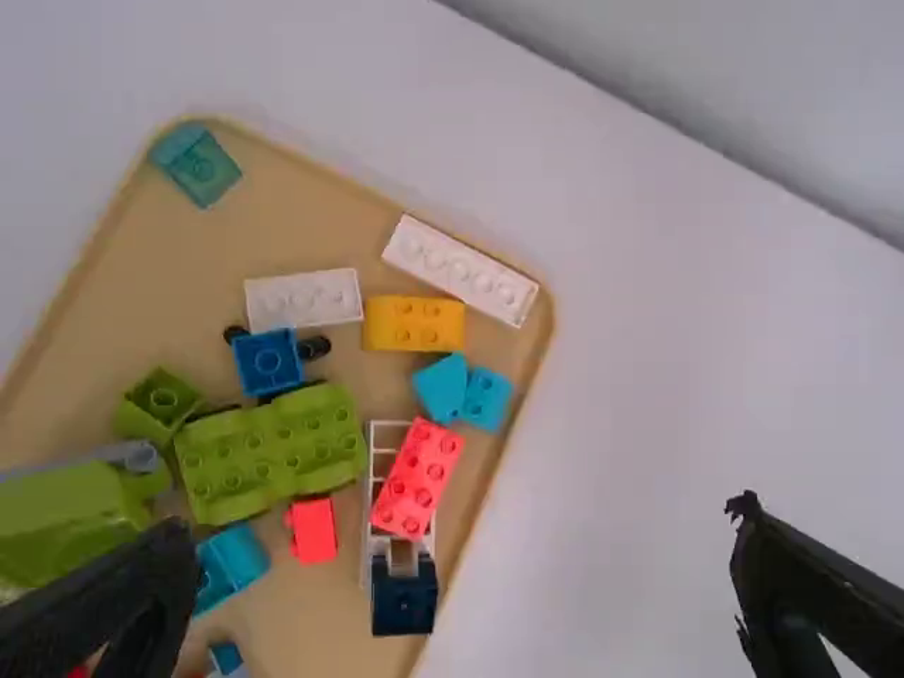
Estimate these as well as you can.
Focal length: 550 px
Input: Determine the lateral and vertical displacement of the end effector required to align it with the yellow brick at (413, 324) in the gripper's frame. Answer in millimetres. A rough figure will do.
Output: 31 millimeters left; 60 millimeters down
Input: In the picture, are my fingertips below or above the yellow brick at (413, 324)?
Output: below
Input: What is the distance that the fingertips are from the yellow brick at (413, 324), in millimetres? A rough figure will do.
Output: roughly 237 millimeters
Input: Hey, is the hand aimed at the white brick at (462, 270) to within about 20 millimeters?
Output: no
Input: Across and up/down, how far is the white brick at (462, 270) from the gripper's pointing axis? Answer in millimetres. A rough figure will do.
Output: 2 millimeters left; 37 millimeters down
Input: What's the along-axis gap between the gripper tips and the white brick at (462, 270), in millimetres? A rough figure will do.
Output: roughly 257 millimeters
